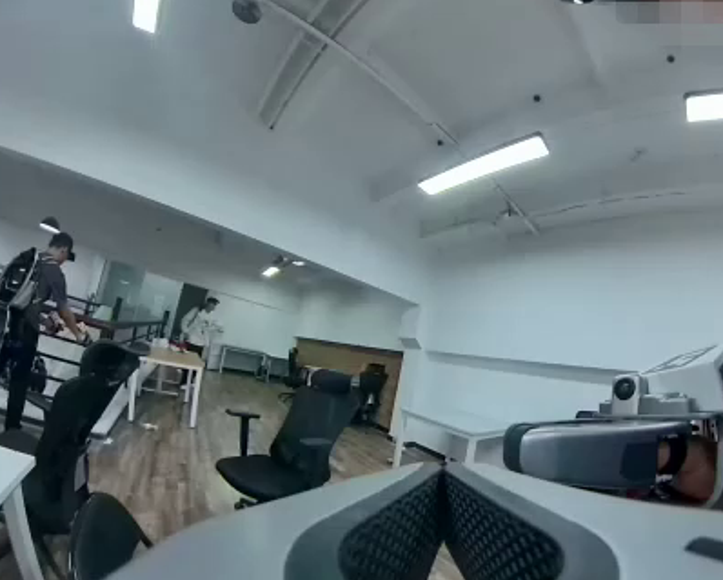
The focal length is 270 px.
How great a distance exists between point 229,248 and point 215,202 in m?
4.014

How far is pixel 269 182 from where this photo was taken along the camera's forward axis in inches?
116.81

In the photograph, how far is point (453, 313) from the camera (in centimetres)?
357.3

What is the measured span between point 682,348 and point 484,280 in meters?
2.353

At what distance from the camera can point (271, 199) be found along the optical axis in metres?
2.963

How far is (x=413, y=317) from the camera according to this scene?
3.994 metres

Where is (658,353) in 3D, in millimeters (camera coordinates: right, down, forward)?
(2473, 461, 1423)

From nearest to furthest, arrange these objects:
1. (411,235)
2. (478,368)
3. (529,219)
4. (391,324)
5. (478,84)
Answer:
(478,84), (529,219), (478,368), (411,235), (391,324)

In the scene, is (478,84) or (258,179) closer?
(478,84)

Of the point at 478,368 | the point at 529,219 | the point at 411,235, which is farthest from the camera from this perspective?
the point at 411,235

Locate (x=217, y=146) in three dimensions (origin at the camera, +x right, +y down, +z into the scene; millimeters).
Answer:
(-1503, -1456, 2680)

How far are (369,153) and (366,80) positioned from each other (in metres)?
0.923

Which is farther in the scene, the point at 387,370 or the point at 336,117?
the point at 387,370

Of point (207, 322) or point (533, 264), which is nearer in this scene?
point (533, 264)

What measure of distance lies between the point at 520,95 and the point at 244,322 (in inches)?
251.89

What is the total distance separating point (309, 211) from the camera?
317.6cm

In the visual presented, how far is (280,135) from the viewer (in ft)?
9.955

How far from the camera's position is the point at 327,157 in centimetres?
328.5

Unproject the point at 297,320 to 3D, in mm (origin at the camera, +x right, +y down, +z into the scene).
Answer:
(-1584, 729, 6852)

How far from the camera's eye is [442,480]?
8.6 cm

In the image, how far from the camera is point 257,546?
0.054 metres

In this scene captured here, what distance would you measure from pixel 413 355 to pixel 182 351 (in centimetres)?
324.2

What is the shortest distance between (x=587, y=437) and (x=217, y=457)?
3020mm
